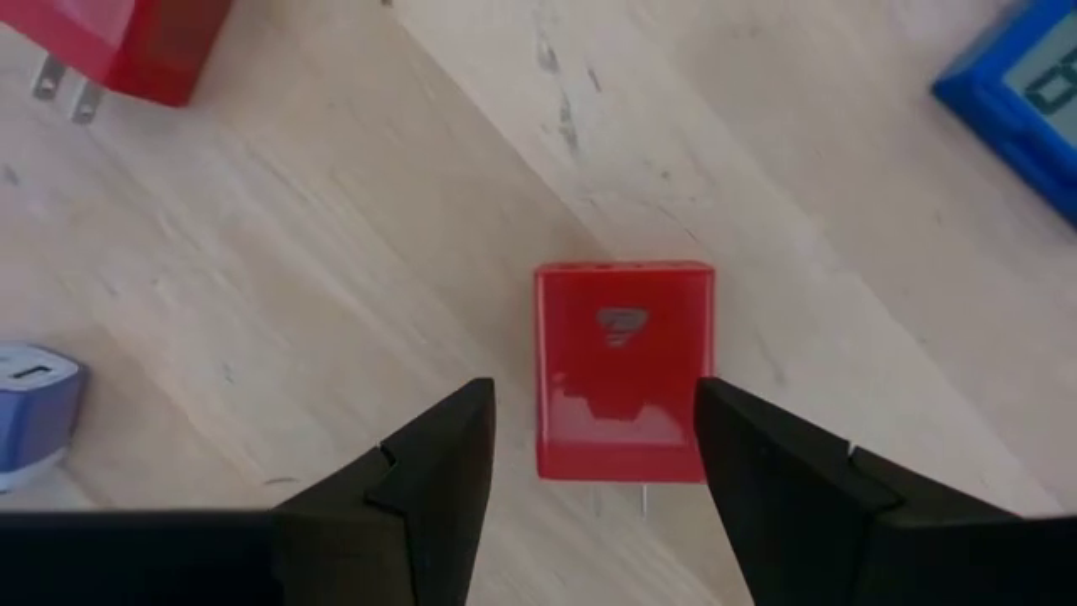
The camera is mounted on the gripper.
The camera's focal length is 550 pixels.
1. Judging by the image, how wide do you think the red blocky plug is?
44 millimeters.
2. Depth estimate for the red blocky plug, please.
135 millimeters.
